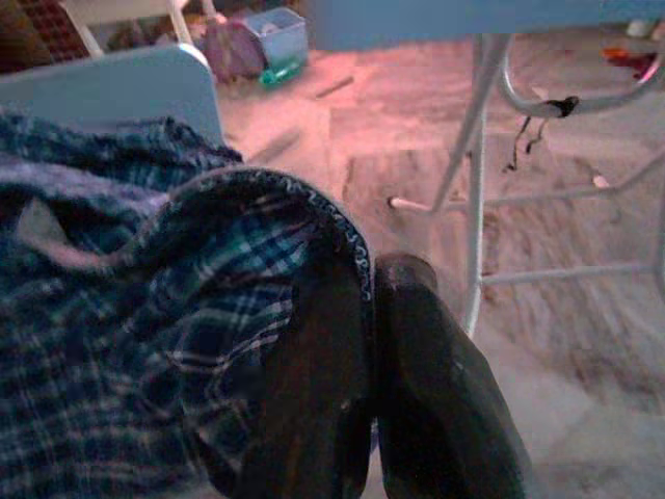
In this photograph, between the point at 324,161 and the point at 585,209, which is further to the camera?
the point at 324,161

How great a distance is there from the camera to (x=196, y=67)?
425 mm

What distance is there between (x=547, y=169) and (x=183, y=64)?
3.436 feet

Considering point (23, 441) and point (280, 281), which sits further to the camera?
point (23, 441)

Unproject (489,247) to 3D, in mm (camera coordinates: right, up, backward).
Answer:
(352, 11, -982)

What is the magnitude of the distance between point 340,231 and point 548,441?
78.7 centimetres

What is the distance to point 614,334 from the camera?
2.685ft

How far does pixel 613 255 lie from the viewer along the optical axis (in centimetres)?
93.6

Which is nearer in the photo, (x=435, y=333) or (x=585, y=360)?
(x=435, y=333)

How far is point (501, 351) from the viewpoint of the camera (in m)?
0.817

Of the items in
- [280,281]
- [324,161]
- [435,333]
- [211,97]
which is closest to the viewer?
[435,333]

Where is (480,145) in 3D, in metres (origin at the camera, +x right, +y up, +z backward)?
(0.232, 0.177, -0.689)

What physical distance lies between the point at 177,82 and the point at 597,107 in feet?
2.077

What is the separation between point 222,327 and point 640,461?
2.718ft

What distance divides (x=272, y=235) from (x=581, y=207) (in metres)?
1.130

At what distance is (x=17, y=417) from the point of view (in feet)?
0.441

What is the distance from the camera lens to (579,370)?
2.563 ft

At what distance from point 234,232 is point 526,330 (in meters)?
0.854

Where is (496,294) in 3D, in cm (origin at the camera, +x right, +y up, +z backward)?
(33.4, -9.0, -89.5)

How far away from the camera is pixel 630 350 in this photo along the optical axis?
79.5 cm

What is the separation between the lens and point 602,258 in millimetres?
934

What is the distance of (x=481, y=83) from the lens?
1.877 ft

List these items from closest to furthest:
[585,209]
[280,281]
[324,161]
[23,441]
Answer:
[280,281] < [23,441] < [585,209] < [324,161]
